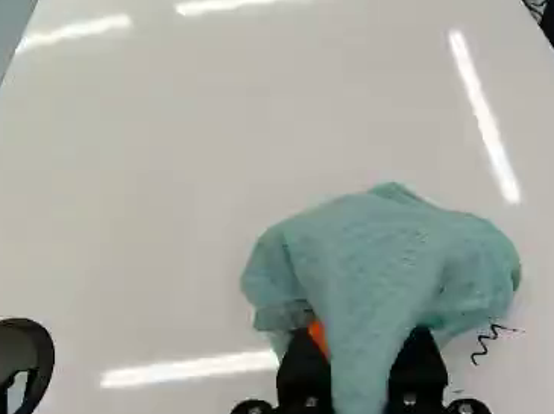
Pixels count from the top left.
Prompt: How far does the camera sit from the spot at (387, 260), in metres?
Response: approx. 0.133 metres

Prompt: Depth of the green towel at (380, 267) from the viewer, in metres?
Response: approx. 0.130 metres

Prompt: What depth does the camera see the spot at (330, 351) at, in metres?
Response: approx. 0.121 metres

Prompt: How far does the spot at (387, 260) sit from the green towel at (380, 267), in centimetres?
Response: approx. 0.5 centimetres

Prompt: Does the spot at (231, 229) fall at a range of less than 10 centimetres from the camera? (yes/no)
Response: no

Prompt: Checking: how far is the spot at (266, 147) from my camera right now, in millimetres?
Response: approx. 345 millimetres

